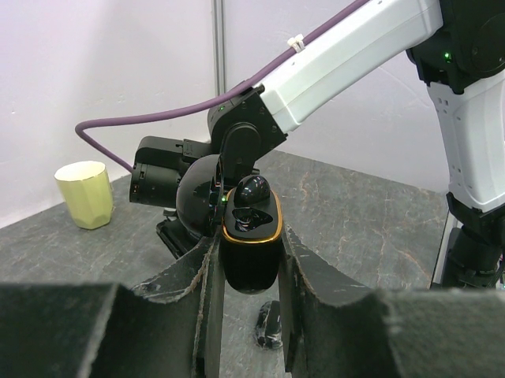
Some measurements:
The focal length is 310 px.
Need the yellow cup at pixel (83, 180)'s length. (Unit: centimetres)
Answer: 12.8
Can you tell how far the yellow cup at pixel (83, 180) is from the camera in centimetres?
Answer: 52.4
